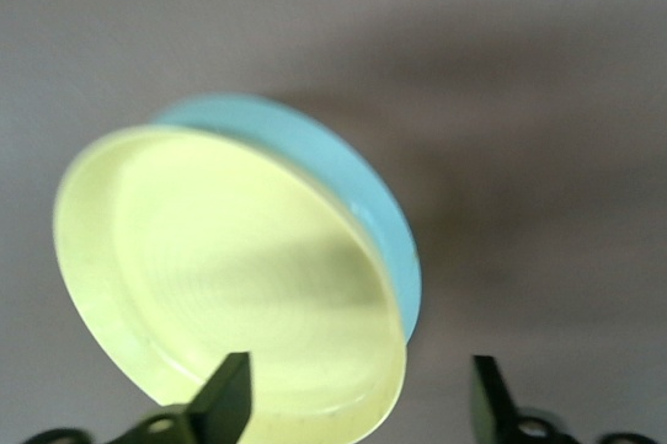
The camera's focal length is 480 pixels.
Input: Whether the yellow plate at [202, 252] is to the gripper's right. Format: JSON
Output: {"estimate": false}
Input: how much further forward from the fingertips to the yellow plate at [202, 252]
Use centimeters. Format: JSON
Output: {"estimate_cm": 8.1}
